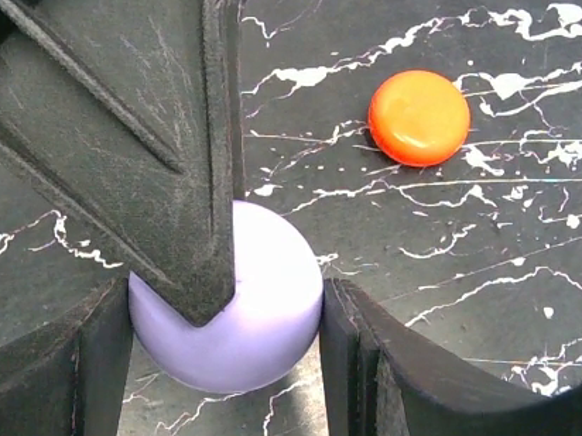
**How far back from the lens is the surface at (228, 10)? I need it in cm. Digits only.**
11.3

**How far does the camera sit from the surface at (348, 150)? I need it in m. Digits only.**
0.287

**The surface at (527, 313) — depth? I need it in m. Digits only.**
0.266

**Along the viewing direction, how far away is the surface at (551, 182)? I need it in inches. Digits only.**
11.3

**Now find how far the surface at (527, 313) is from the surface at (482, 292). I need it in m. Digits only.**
0.023

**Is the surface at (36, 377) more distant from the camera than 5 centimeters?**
Yes

